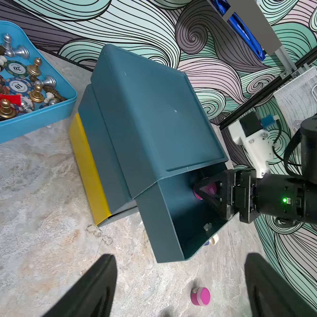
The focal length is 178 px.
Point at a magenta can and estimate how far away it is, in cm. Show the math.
Pixel: (200, 296)
Opposite edges: (190, 296), (210, 296)
Size in pixels = 210 - 190 = 20 px
True size ≈ 4.7 cm
Distance = focal length · true size / size in pixels = 178 · 4.7 / 20 = 41.8 cm
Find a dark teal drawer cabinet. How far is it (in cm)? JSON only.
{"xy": [149, 109], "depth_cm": 25.0}
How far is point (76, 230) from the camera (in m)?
0.325
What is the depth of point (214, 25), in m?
0.522
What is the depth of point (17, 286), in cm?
25.3
